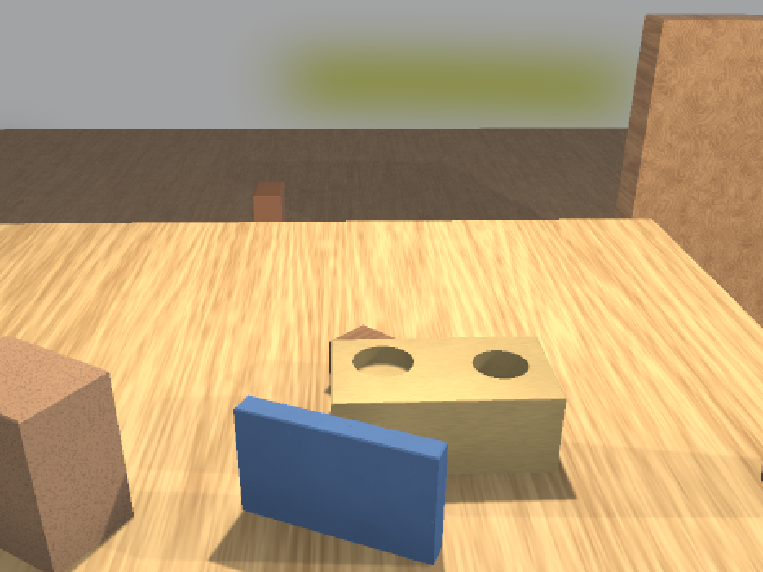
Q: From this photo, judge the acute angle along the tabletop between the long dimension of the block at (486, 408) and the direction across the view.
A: 3°
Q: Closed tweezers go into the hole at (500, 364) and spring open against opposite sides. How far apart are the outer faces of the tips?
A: 3.2 cm
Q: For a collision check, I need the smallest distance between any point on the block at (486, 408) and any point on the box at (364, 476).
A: 2.9 cm
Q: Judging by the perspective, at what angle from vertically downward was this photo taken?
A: 65°
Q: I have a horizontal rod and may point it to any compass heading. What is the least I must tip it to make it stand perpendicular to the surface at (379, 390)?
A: 90°
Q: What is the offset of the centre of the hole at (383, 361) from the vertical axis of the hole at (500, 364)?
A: 6.7 cm
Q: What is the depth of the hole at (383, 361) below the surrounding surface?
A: 1.0 cm
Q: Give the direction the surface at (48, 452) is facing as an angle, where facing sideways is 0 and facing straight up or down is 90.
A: 0°
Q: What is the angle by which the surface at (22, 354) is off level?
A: 0°
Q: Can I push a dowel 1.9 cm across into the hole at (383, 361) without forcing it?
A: Yep
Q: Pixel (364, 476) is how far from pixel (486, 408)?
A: 8.6 cm
